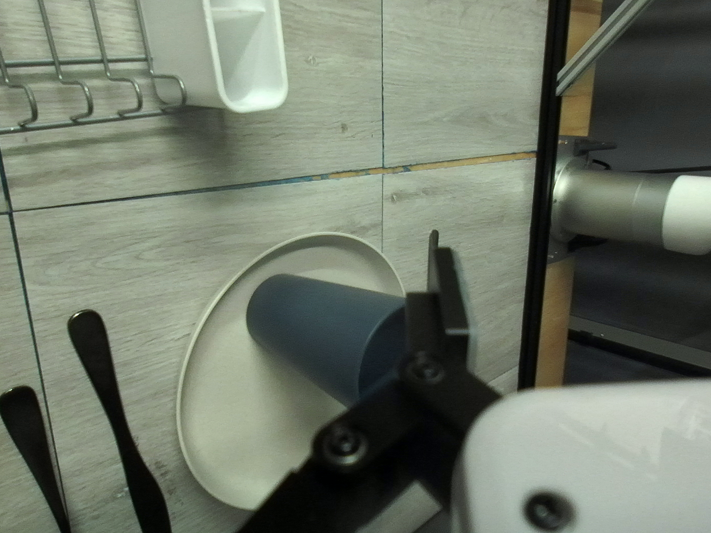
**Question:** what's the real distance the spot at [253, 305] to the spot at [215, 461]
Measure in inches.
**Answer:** Approximately 5.3 inches.

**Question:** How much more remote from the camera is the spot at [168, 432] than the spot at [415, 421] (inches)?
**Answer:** Approximately 12.4 inches.

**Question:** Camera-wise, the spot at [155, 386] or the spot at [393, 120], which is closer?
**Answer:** The spot at [155, 386].

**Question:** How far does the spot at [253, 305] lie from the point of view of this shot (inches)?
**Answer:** Approximately 17.2 inches.

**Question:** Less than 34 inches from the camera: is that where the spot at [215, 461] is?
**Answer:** Yes.

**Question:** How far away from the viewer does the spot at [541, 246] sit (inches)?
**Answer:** Approximately 29.1 inches.

